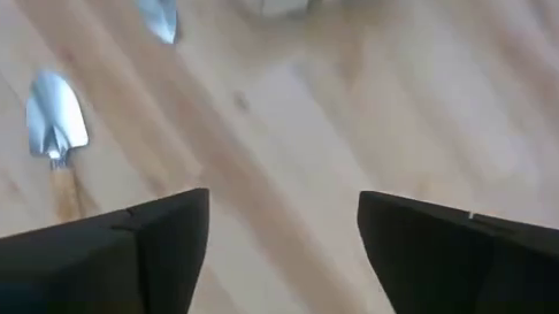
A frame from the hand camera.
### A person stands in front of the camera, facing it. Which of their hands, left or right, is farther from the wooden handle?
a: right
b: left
b: left

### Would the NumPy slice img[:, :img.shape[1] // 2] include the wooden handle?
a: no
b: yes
b: yes

